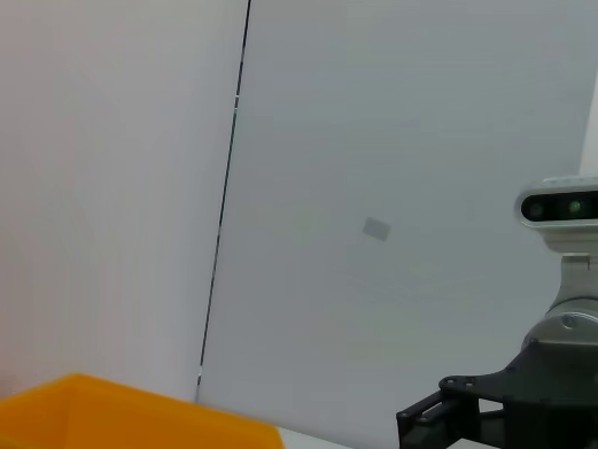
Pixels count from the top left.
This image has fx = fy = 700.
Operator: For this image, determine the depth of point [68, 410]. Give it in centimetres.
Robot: ~55.1 centimetres
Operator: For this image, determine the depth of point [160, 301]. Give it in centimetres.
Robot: ~75.3 centimetres
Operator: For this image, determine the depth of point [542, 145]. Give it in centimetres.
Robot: ~75.7 centimetres
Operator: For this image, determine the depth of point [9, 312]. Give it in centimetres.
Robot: ~54.5 centimetres
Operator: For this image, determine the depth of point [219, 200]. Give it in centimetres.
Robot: ~84.6 centimetres
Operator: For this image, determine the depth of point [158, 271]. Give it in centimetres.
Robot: ~74.0 centimetres
